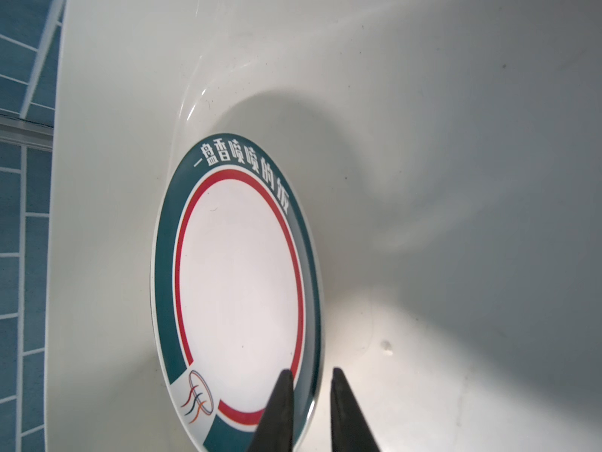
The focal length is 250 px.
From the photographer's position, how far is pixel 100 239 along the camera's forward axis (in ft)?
0.634

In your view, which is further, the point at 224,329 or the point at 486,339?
the point at 224,329

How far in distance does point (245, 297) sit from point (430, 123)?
0.120m

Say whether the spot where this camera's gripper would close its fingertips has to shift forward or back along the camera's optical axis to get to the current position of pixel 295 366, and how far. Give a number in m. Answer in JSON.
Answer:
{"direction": "forward", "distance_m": 0.022}

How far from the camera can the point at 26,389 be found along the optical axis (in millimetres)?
420

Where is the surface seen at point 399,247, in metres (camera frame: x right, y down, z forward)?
(0.042, 0.009, 0.108)

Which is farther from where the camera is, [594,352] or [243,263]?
[243,263]

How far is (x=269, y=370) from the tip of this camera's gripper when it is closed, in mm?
45

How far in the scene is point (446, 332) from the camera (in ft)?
0.315

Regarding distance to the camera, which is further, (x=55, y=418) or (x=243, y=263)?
(x=55, y=418)

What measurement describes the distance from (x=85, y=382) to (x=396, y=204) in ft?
0.818

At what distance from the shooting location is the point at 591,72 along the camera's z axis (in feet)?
0.238

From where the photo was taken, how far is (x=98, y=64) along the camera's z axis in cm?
16.6

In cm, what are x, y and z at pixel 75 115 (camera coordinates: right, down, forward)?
(-14.5, -6.6, 17.0)

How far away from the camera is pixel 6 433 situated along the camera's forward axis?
0.402 m

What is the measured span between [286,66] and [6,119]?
517mm

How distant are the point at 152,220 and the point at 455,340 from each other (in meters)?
0.219

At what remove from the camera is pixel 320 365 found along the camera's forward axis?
0.316ft

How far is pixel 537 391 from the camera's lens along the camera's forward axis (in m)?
0.078

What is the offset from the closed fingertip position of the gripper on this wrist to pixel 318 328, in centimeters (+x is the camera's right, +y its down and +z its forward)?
(0.5, -1.8, 0.2)

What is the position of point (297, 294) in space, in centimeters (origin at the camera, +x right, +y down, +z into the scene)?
(-0.2, 2.8, 11.1)

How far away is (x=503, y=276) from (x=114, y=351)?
262 millimetres

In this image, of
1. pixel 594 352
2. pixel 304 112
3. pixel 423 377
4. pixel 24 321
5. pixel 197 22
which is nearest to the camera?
pixel 594 352

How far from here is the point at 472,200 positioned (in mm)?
91

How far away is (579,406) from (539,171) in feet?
0.221

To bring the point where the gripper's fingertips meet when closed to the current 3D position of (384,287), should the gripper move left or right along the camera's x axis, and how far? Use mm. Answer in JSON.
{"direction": "right", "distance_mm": 36}

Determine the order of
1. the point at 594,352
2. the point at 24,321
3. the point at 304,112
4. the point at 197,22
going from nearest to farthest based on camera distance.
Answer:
the point at 594,352, the point at 304,112, the point at 197,22, the point at 24,321
